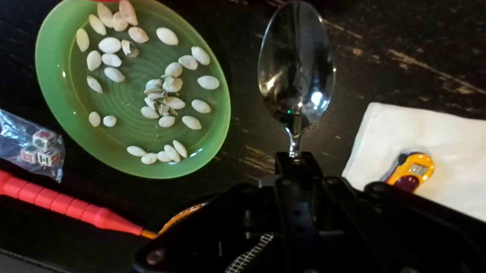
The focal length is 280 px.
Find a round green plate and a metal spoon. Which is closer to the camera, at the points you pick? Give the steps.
Round green plate: at (63, 72), depth: about 27.2 cm
Metal spoon: at (296, 66), depth: about 14.6 cm
Depths: 14.6 < 27.2
Closer: metal spoon
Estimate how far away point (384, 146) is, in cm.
26.9
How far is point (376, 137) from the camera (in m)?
0.266
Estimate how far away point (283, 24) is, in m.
0.143
